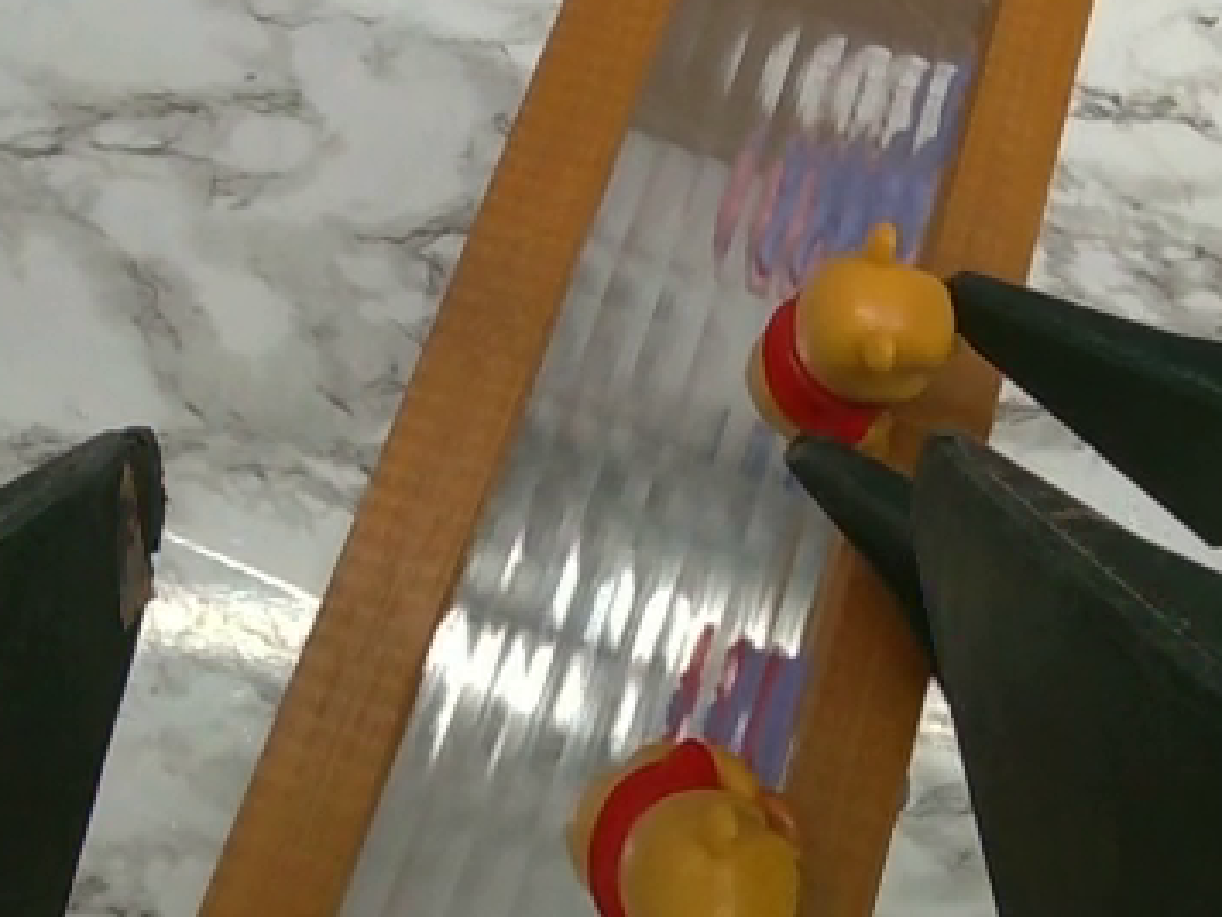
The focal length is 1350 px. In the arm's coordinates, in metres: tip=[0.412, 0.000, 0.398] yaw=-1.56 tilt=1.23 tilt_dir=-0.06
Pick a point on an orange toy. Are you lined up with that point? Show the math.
Orange toy: pixel (684, 843)
Going straight down, the gripper lands at: (453, 574)
Gap right in the picture ≈ 0.029 m
Gap up in the picture ≈ -0.041 m
Picture right, in the arm's axes = (cos(yaw), sin(yaw)) = (cos(-1.56), sin(-1.56)) = (0.011, -1.000)
Picture up, in the arm's axes = (-sin(yaw), cos(yaw)) = (1.000, 0.011)
Move = gap right * picture right + gap up * picture up = 0.029 * (0.011, -1.000) + (-0.041) * (1.000, 0.011) = (-0.041, -0.029) m
New position = tip + move = (0.412, 0.000) + (-0.041, -0.029) = (0.371, -0.029) m
Length of the move = sqrt((-0.041)^2 + (-0.029)^2) = 0.050 m
Lined up (within 0.02 m)? 0.050 >= 0.02, so no
